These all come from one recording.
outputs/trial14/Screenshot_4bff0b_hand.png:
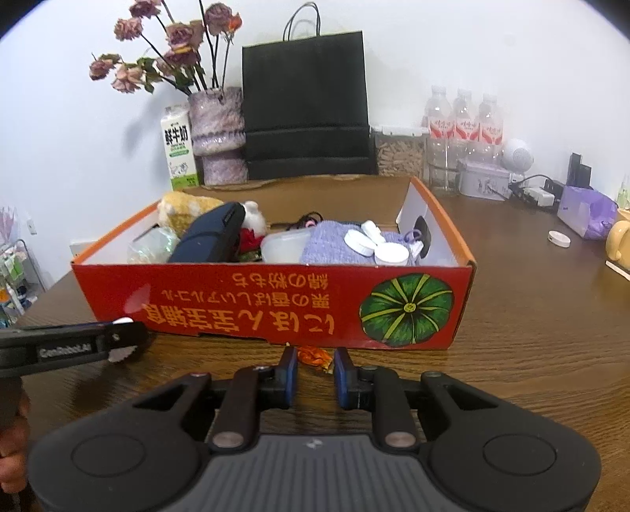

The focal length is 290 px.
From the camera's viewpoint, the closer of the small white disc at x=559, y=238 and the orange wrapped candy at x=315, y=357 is the orange wrapped candy.
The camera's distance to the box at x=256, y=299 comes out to eighteen centimetres.
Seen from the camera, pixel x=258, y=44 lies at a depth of forty-four centimetres.
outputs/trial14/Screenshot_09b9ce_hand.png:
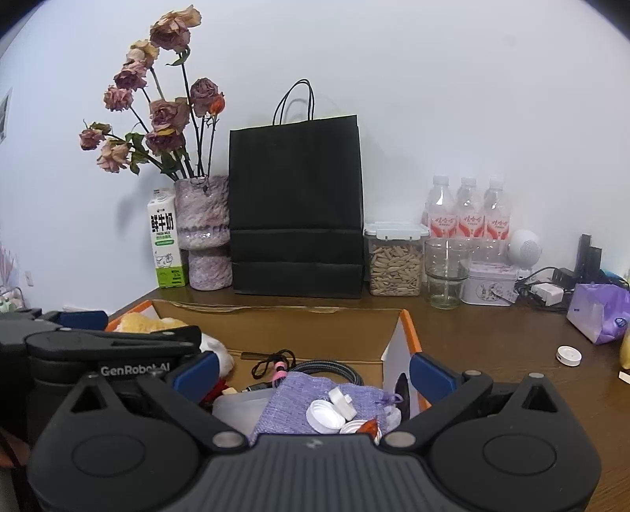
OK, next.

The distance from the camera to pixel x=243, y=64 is fifty-four centimetres.
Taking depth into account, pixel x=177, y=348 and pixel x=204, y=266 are forty-nine centimetres apart.
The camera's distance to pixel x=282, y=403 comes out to twenty-one centimetres.
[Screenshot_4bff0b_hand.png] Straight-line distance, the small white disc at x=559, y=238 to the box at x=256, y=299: forty-four centimetres.
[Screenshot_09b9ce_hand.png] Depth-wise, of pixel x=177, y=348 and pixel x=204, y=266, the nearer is pixel x=177, y=348.
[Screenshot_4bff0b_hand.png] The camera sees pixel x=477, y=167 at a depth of forty-eight centimetres.
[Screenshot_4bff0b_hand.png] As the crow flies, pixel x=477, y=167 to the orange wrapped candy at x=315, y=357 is fifty-two centimetres.
